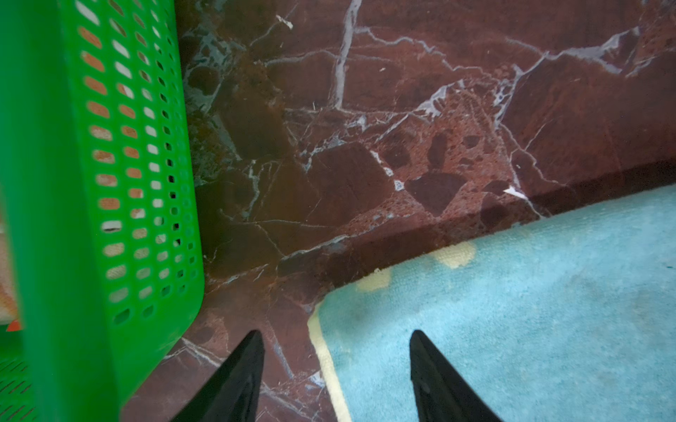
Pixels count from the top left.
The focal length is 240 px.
Input: Left or right: which way must the jaws travel to line up with the green basket at 88,104?
Output: Left.
Input: Tell me the along-axis distance from the gripper's tips to the green basket at 88,104.
Output: 18 millimeters.
